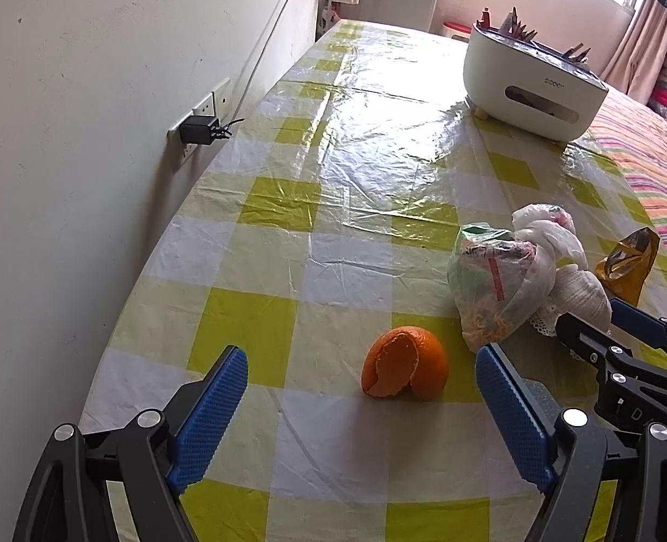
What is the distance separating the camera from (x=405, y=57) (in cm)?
52.4

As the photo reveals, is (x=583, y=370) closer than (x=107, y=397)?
No

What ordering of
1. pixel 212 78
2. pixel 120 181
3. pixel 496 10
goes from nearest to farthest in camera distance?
pixel 120 181, pixel 212 78, pixel 496 10

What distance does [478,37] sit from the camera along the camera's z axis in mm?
316

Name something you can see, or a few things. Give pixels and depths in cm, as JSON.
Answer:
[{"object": "orange peel", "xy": [406, 362], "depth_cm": 15.2}]

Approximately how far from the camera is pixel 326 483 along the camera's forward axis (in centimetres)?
13.9

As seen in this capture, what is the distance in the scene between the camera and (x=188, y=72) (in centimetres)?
49.5

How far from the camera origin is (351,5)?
4.785 ft

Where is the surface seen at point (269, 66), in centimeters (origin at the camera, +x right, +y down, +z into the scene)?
(-20.8, -62.3, 87.6)

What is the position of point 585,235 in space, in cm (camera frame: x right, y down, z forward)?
(25.4, -3.5, 26.6)

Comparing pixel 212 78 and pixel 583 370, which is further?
pixel 212 78

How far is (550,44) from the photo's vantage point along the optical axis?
1727 millimetres

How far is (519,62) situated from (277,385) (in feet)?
1.378

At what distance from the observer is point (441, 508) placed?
0.131 metres

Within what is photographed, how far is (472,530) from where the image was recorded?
122 mm

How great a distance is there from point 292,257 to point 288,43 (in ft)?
3.571

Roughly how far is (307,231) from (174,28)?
1.560 feet

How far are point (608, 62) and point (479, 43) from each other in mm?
2786
